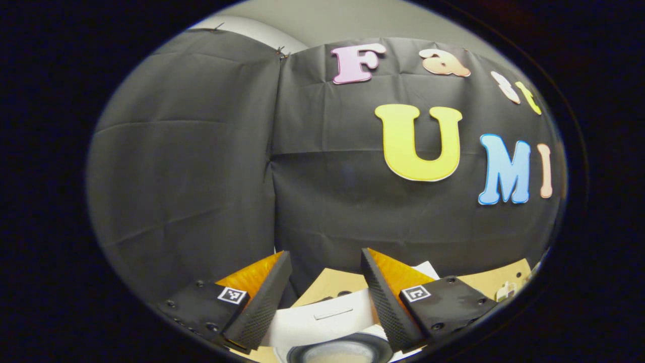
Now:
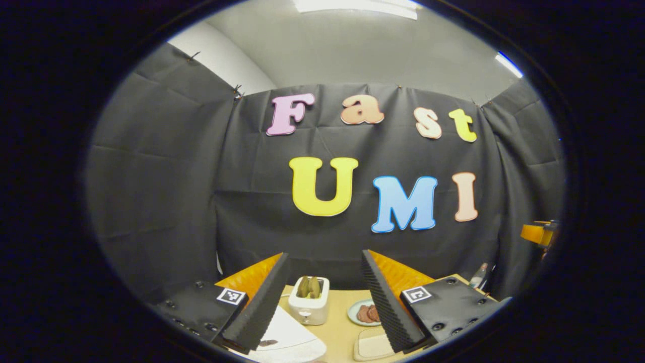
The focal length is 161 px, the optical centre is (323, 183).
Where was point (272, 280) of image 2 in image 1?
on the gripper
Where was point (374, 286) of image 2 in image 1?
on the gripper
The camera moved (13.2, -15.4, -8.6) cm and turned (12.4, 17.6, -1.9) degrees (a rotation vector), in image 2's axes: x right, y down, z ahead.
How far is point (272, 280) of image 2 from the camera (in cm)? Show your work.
In image 1: it moves with the camera, so can't triangulate
Depth by eye ≈ 9.3 cm
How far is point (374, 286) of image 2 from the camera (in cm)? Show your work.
In image 1: it moves with the camera, so can't triangulate
Depth by eye ≈ 9.3 cm
